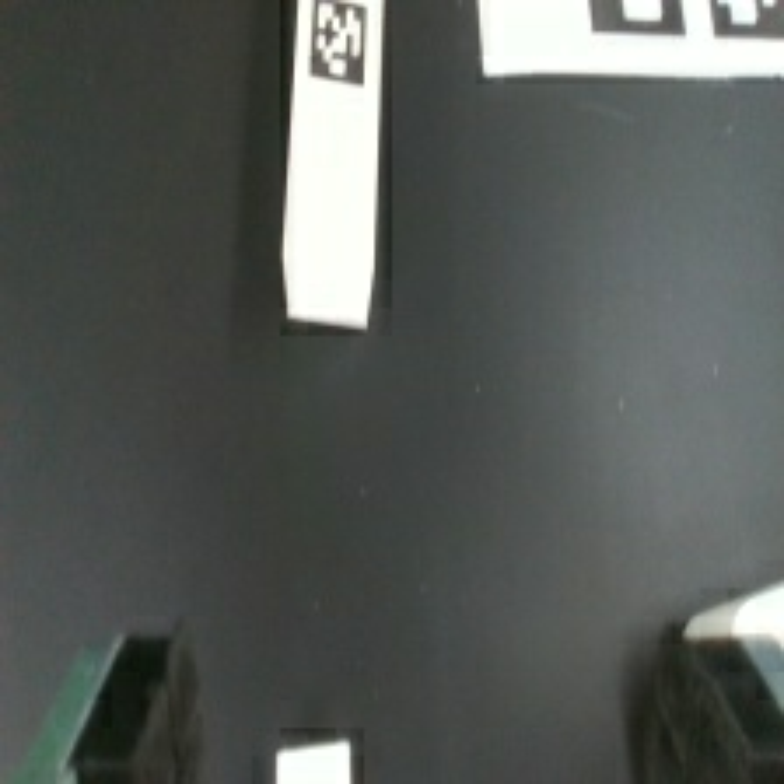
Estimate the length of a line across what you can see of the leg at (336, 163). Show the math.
Physical span: about 3.1 cm
Edges: (290, 161), (377, 165)
Apparent span = sqrt((377 - 290)^2 + (165 - 161)^2) = 87 px
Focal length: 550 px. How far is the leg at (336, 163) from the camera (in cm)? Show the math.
Depth = focal length * physical span / apparent span = 550 * 3.1 / 87 = 19.6 cm
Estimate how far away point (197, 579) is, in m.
0.19
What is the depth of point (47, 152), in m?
0.21
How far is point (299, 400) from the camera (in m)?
0.21
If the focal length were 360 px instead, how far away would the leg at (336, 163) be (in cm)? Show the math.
Depth = focal length * physical span / apparent span = 360 * 3.1 / 87 = 12.8 cm
